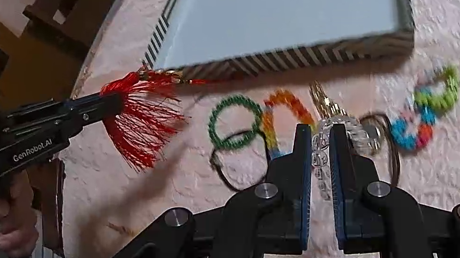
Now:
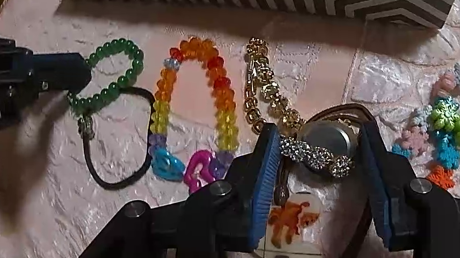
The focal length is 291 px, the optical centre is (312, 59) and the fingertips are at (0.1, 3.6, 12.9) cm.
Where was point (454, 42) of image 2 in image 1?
[423, 54]
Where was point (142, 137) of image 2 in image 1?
[262, 156]
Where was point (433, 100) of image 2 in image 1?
[415, 91]
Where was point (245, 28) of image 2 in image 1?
[304, 79]
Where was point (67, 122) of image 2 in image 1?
[196, 165]
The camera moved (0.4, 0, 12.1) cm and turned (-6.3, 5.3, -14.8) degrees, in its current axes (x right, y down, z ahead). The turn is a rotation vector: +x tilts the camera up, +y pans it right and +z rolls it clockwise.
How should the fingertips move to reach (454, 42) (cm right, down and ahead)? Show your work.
Match in image 1: (423, 54)
Lens distortion: large, but it has little effect on this depth
Without the rotation = (423, 54) rotated by (6.3, -5.3, 14.8) degrees = (395, 47)
Disparity in x = 395 − 454 = -59 px
Pixels from centre = 395 − 312 = 83 px
Depth = (focal length × move right − pixels from centre × move ahead) / disparity = (291 × 0.4 − 83 × 12.1) / (-59) = (116.4 − 1004.3) / (-59) = -887.9 / (-59) = 15.0 cm
Right of the camera ≈ 7.9 cm
Down from the camera ≈ -1.0 cm
Offset = (right, down, depth) − fingertips = (7.9, -1.0, 15.0) − (0.1, 3.6, 12.9) = (7.8, -4.6, 2.1) cm
Between the fingers? no
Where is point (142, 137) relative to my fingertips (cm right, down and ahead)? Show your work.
Match in image 1: (262, 156)
Lens distortion: too large to triangulate
Estimated depth ≈ 13.5 cm
Right of the camera ≈ -9.3 cm
Down from the camera ≈ 4.3 cm
Offset = (right, down, depth) − fingertips = (-9.3, 4.3, 13.5) − (0.1, 3.6, 12.9) = (-9.4, 0.7, 0.6) cm
Between the fingers? no
